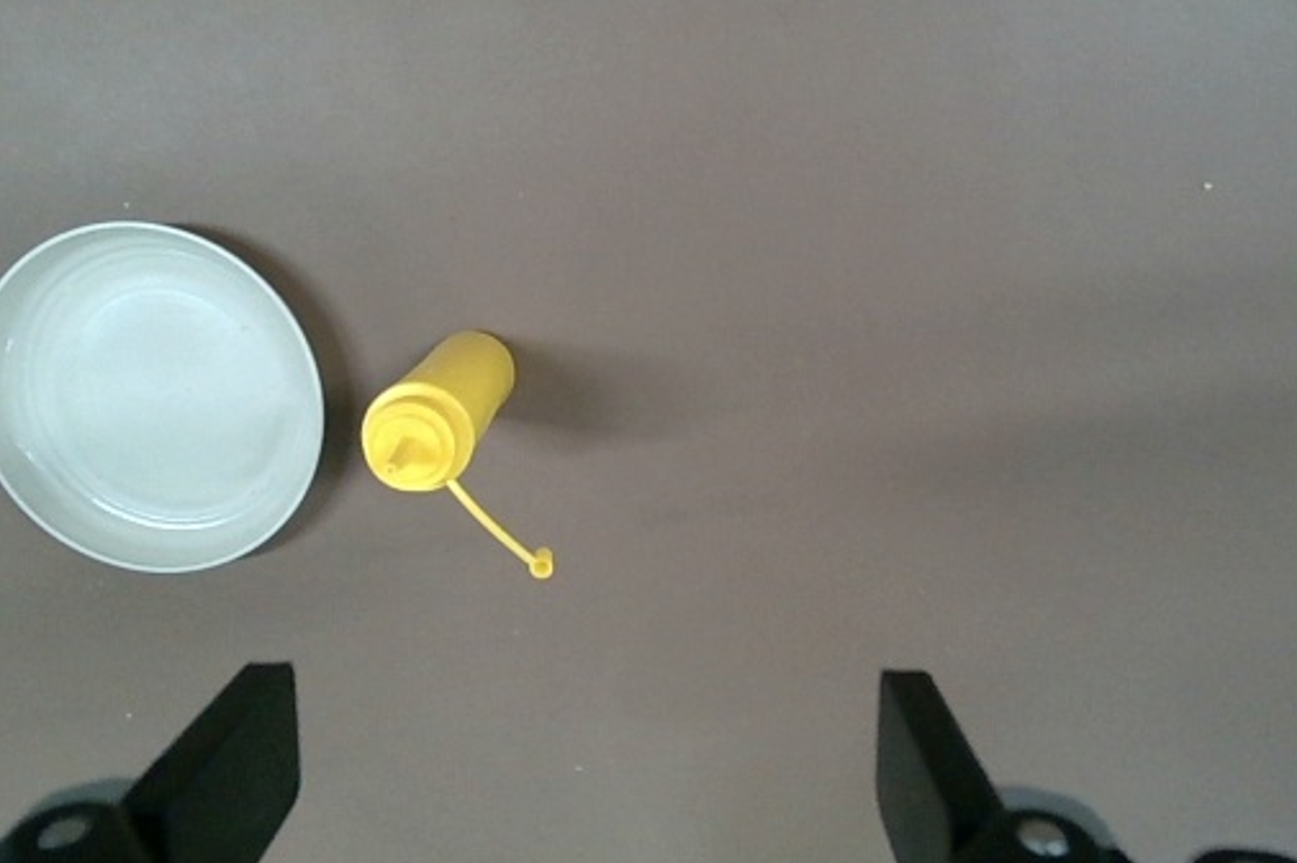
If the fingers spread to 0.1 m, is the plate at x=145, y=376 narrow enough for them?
no
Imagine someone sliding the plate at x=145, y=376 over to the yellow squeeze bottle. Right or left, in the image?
right
